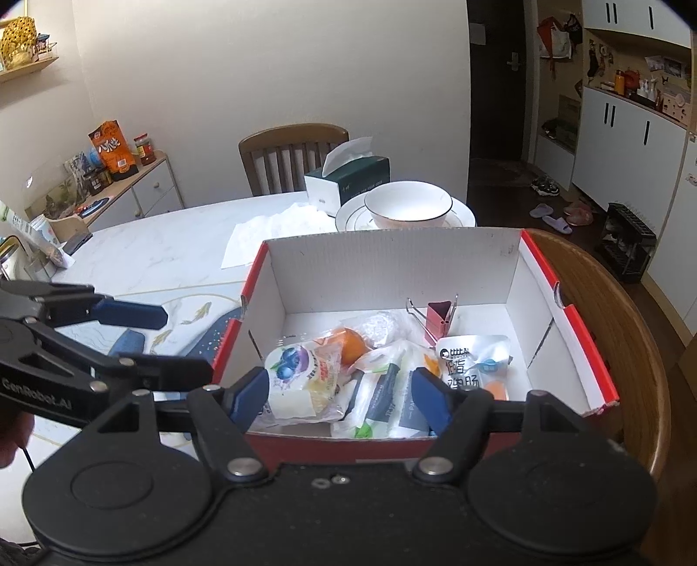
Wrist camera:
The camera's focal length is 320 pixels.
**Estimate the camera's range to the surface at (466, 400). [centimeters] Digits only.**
8.6

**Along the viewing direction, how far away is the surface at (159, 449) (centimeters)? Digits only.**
5.5

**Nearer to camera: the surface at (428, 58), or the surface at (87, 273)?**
surface at (87, 273)

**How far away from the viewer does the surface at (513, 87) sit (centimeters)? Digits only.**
210.1

